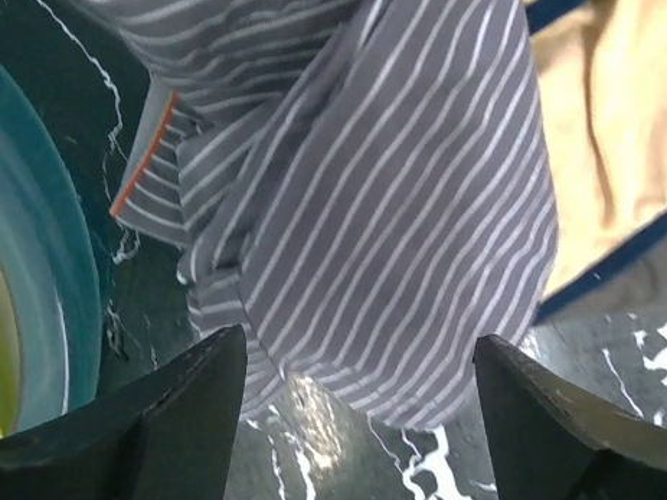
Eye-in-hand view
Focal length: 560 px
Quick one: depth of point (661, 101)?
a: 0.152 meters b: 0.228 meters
a
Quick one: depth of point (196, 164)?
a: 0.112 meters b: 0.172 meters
b
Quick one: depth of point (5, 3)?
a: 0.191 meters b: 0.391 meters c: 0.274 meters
a
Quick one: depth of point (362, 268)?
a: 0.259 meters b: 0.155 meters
b
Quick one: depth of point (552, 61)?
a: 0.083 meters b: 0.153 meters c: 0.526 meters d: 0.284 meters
b
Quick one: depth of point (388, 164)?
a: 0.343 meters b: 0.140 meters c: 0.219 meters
b
